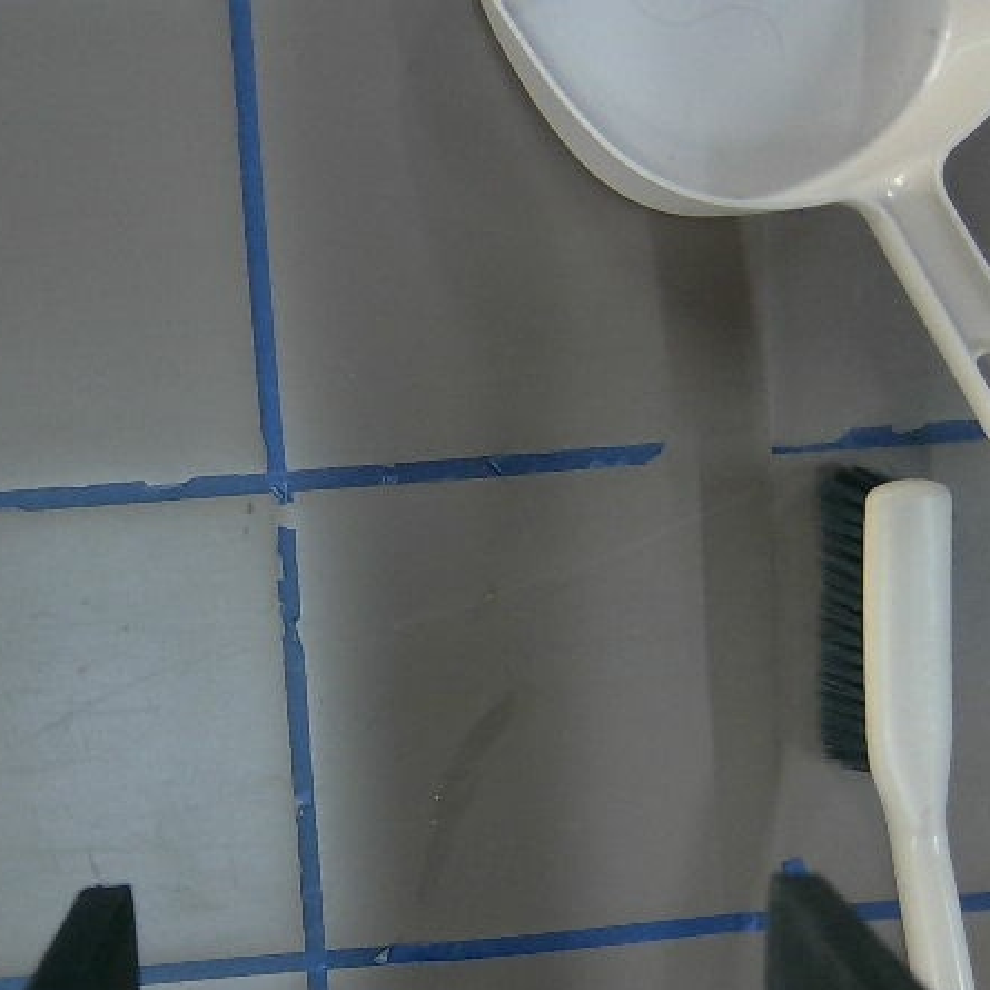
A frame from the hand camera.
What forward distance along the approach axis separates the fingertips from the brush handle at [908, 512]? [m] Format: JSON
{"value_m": 0.299}

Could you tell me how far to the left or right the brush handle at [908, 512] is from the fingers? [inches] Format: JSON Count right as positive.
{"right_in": 8.8}

